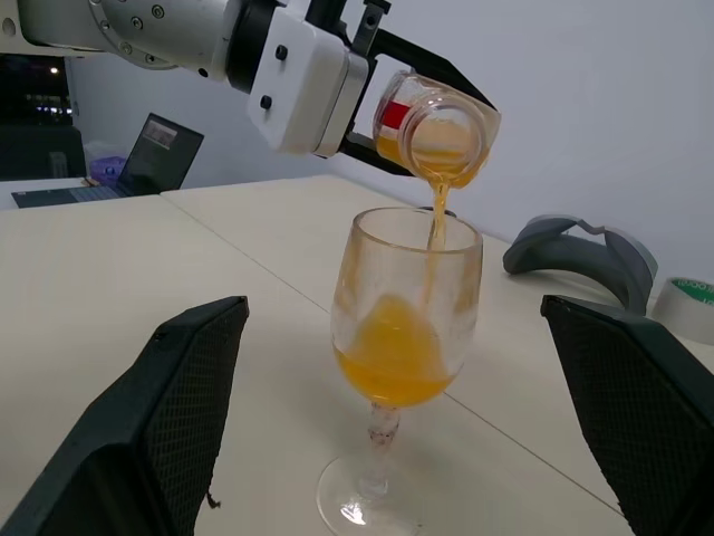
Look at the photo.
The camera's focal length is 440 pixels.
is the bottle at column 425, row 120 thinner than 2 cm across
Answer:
No
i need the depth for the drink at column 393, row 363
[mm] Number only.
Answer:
200
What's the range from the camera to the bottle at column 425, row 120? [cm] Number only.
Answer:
18.3
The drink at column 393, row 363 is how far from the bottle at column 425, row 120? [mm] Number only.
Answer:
107
